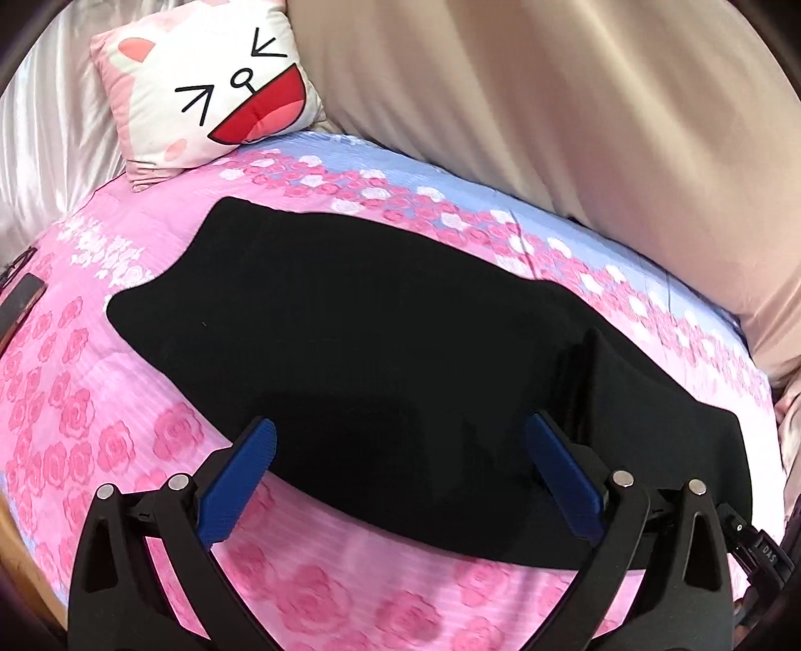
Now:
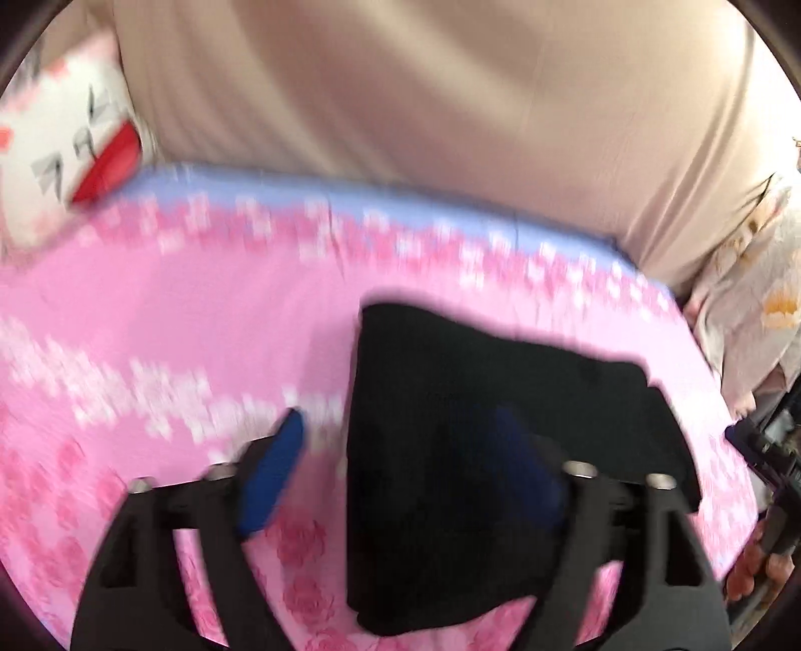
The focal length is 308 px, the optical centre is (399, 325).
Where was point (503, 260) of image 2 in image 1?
[660, 317]
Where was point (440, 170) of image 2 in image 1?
[622, 214]
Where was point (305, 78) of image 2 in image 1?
[514, 83]
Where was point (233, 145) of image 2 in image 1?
[417, 128]
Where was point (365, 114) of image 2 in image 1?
[568, 138]
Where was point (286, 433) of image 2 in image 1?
on the gripper
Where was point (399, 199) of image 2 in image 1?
[574, 230]
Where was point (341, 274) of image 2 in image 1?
hidden
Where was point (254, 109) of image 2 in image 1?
[452, 97]
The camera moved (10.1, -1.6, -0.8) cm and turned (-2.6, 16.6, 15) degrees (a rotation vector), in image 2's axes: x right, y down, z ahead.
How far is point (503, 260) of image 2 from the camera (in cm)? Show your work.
In image 1: (660, 317)
Lens distortion: too large to triangulate
Estimated depth ≈ 42.5 cm
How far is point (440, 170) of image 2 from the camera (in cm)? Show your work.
In image 1: (622, 214)
Lens distortion: too large to triangulate
Estimated depth ≈ 40.7 cm
